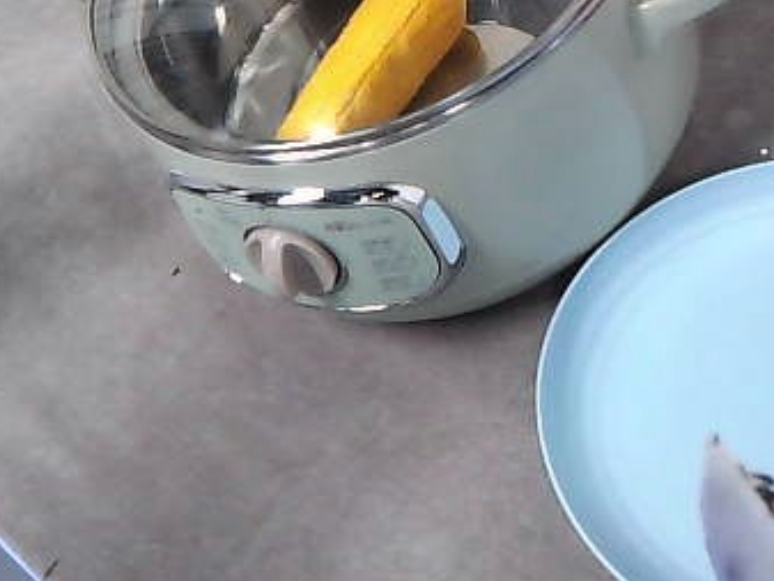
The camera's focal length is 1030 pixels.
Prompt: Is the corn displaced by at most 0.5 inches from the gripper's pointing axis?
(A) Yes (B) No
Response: (B)

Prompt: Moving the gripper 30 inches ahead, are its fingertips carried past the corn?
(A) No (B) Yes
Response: (B)

